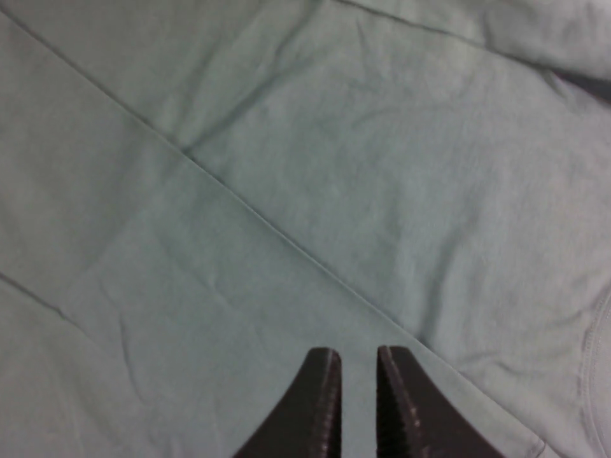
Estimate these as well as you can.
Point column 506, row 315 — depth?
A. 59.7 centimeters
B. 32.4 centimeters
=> B. 32.4 centimeters
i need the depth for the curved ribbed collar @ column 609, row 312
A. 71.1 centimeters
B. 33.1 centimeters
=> B. 33.1 centimeters
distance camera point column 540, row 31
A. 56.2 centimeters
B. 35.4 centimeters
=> B. 35.4 centimeters
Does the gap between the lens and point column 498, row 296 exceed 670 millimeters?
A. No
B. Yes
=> A. No
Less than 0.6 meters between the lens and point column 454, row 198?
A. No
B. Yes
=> B. Yes
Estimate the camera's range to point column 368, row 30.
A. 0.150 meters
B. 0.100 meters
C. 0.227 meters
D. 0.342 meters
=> D. 0.342 meters
